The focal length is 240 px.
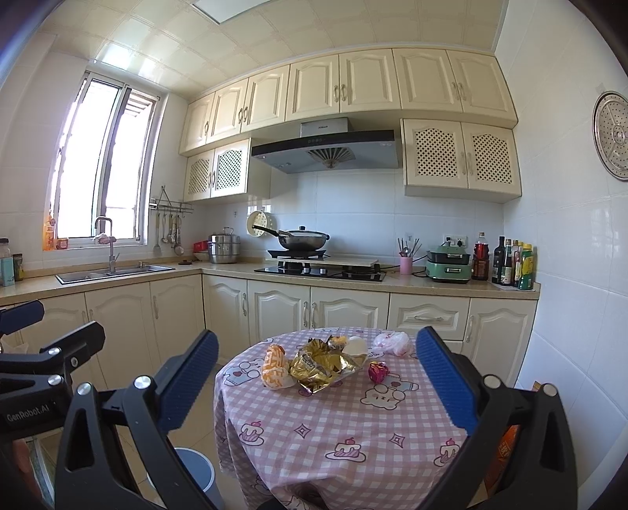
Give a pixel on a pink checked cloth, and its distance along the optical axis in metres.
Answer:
(345, 424), 0.320 metres

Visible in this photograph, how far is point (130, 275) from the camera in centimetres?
104.6

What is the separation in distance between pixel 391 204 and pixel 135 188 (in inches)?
83.62

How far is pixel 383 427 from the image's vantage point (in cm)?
30.5

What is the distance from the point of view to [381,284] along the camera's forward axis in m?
1.165

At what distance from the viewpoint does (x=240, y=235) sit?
6.897 ft

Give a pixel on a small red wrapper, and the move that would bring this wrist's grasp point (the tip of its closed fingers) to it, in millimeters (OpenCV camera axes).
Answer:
[378,372], offset (124, 186, 315)

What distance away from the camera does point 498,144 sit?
104.4cm

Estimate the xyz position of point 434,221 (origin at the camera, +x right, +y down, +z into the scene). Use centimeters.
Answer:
(82.7, -28.6, 153.6)

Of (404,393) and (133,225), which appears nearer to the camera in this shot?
(404,393)

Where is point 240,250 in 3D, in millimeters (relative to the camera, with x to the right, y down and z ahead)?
(-687, -106, 2107)

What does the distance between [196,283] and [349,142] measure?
1.320m

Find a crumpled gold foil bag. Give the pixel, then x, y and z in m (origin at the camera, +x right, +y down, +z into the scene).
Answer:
(322,367), at (0.011, 0.190, 0.410)

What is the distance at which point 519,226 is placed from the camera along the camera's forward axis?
3.574 ft

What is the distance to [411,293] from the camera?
108.7 centimetres

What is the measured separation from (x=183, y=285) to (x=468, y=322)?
1.660m

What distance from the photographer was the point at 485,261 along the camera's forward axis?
122.4 cm

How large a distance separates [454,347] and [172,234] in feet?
7.385

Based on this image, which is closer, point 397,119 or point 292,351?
point 292,351

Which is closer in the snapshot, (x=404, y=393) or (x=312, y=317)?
(x=404, y=393)

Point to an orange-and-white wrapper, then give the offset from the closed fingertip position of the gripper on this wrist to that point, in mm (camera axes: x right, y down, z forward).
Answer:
(275, 371), offset (-80, 172, 296)

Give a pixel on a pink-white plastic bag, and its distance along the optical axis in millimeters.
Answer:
(395, 343), 557 millimeters
